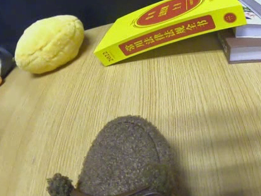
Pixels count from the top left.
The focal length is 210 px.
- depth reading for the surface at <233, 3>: 0.252 m
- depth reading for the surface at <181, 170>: 0.198 m
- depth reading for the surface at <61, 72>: 0.434 m
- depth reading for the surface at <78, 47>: 0.449 m
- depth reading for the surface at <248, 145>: 0.191 m
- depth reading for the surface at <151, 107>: 0.278 m
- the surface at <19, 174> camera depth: 0.268 m
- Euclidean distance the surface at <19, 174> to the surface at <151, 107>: 0.233 m
